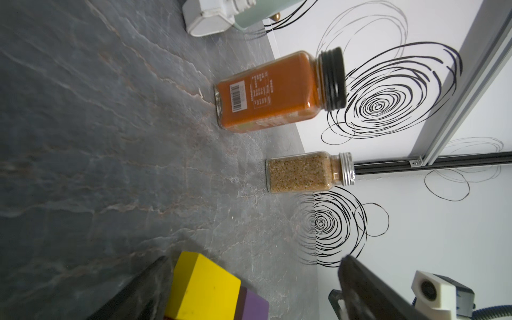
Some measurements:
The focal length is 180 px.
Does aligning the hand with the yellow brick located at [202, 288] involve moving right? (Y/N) N
